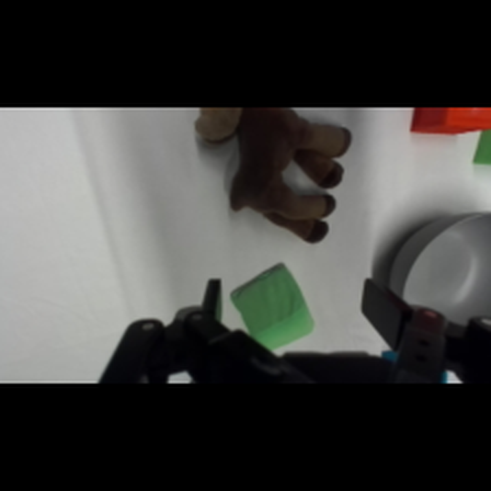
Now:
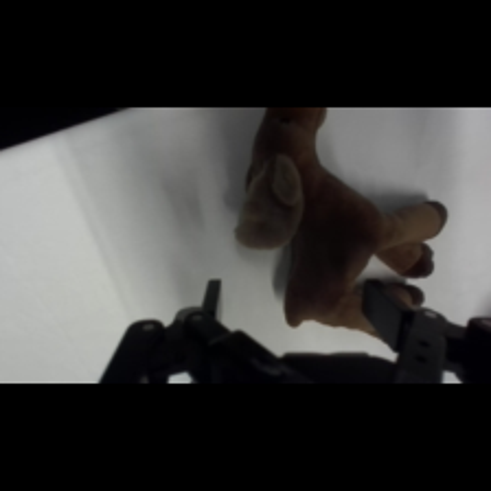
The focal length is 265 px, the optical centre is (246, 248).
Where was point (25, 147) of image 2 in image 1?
out of view
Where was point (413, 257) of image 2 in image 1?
[328, 167]
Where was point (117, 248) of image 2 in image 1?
[104, 143]
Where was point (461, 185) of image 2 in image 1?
[367, 122]
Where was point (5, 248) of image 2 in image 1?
[11, 133]
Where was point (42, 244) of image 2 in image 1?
[43, 132]
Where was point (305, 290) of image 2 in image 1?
[246, 177]
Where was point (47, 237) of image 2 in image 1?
[47, 127]
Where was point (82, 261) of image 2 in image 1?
[74, 152]
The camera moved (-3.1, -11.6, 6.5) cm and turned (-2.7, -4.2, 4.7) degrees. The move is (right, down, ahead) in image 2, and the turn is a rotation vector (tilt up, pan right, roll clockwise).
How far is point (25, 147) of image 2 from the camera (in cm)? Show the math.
Same point in image 1: out of view, so can't triangulate
Estimated depth: about 20.3 cm
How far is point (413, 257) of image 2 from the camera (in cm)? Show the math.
Same point in image 1: (328, 167)
Lens distortion: small
Corrected for the turn = (328, 167) rotated by (2.7, 4.2, -4.7) degrees = (344, 143)
Shift in y = 143 - 257 = -114 px
Pixels from centre = 143 - 248 = -105 px
Depth = (focal length * move down - pixels from centre * move ahead) / shift = (265 * (-11.6) - (-105) * 6.5) / (-114) = (-3074 - (-682.5)) / (-114) = -2391.5 / (-114) = 21.0 cm
